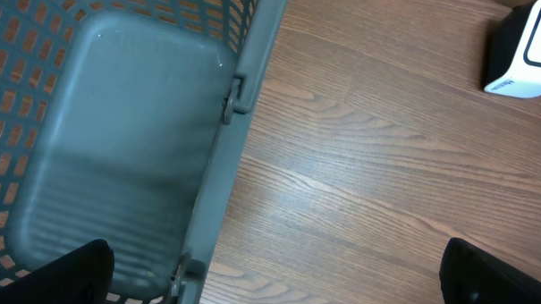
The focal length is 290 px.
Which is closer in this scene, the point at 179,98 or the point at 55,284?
the point at 55,284

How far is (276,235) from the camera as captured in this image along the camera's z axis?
0.426 meters

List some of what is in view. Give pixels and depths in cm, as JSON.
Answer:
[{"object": "grey basket", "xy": [239, 98], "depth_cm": 15.9}, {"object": "scanner", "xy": [525, 50], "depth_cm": 40.2}]

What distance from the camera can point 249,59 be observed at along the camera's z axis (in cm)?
15.8

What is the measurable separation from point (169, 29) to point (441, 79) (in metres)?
0.422

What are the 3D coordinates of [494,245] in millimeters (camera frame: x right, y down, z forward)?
(348, 145, 450)

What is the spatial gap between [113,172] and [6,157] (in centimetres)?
11.6

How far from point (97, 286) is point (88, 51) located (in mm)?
419

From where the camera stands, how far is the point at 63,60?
1.256 ft

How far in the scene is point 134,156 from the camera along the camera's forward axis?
39.7 cm

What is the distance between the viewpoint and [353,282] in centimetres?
43.0

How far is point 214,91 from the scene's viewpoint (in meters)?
0.412

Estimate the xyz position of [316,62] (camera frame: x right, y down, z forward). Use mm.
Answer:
(71, -138, 449)

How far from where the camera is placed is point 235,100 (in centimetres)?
15.8

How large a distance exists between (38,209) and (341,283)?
43.5 cm

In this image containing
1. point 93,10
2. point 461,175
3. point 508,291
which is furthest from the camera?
point 461,175

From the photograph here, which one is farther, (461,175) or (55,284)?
(461,175)

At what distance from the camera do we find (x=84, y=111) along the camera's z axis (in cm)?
39.7
